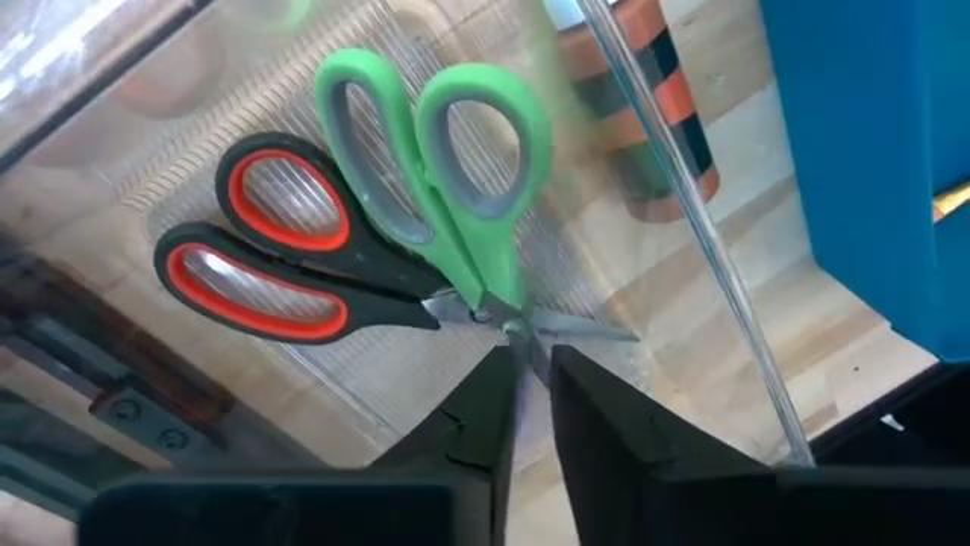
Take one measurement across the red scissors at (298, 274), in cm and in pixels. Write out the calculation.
Physical size ≈ 6.4 cm
Edges: (243, 330), (361, 212)
Apparent size = √((361 − 243)² + (330 − 212)²) = 167 px
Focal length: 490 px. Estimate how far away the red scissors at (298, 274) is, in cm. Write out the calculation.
Distance = focal length × physical size ÷ apparent size = 490 × 6.4 ÷ 167 = 18.8 cm
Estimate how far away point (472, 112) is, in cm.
17.8
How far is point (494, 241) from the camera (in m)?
0.162
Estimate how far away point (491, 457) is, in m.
0.061
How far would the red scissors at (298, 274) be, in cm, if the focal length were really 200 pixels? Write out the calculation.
Distance = focal length × physical size ÷ apparent size = 200 × 6.4 ÷ 167 = 7.7 cm
